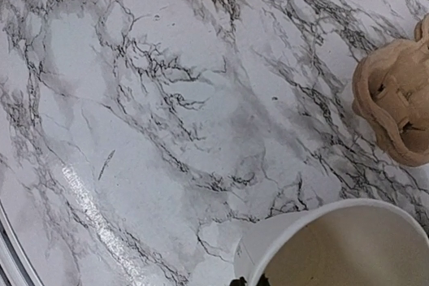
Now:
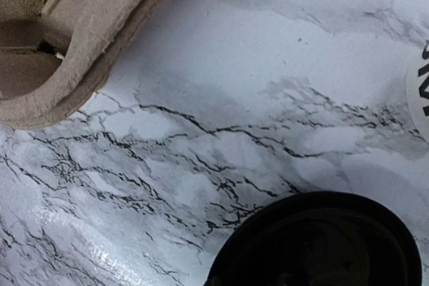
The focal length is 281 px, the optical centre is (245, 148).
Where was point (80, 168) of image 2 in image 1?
[368, 183]
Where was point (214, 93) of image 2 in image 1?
[423, 174]
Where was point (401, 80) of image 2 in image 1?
out of view
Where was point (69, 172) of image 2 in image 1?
[362, 183]
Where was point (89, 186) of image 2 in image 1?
[370, 193]
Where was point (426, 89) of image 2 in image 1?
out of view
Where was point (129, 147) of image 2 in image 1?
[392, 183]
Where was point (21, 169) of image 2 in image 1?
[331, 169]
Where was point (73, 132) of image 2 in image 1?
[369, 164]
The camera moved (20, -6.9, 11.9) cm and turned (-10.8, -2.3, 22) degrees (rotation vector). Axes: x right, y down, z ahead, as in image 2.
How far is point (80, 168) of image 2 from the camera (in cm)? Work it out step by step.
Match in image 1: (368, 183)
Lens distortion: too large to triangulate
Depth by eye: about 11.9 cm
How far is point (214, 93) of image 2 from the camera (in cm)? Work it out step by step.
Match in image 1: (423, 174)
Lens distortion: too large to triangulate
Depth by eye: about 12.2 cm
